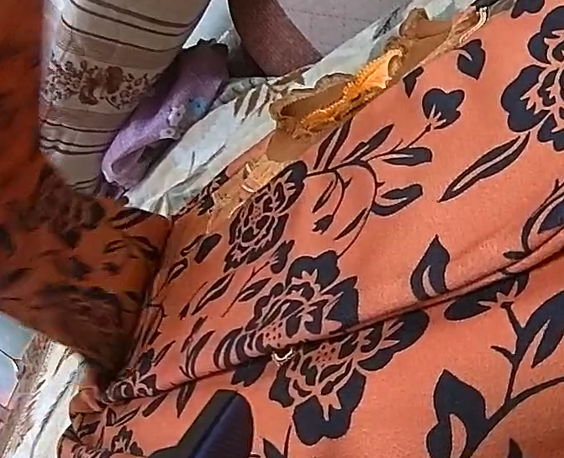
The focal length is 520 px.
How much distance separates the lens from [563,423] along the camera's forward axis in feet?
0.332

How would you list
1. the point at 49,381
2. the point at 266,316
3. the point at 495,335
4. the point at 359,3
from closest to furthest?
the point at 495,335 → the point at 266,316 → the point at 359,3 → the point at 49,381

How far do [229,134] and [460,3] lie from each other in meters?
0.301

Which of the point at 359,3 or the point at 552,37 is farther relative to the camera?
the point at 359,3

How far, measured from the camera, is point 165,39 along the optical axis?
1.739ft

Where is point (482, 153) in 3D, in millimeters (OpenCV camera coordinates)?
(69, -27, 168)

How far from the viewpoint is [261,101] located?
55.2 centimetres

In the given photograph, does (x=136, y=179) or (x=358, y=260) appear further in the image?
(x=136, y=179)

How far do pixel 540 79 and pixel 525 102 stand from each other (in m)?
0.011

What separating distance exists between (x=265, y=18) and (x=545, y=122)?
0.463 meters

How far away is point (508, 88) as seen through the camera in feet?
0.567

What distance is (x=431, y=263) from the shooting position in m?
0.160

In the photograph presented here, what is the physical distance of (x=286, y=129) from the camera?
0.373 metres

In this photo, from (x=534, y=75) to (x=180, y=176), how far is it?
489 mm

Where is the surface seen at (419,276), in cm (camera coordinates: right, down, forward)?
(4.4, 1.5, 16.1)

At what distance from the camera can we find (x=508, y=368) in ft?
0.407

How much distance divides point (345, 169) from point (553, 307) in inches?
4.90

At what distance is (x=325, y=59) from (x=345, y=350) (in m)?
0.371

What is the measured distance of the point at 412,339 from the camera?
0.526 feet

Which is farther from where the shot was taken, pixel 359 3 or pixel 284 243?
pixel 359 3

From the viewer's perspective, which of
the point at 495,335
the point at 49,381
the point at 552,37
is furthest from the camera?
the point at 49,381

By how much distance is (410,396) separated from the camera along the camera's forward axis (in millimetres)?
145

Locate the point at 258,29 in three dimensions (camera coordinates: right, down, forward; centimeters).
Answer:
(-3.7, -22.7, 56.9)
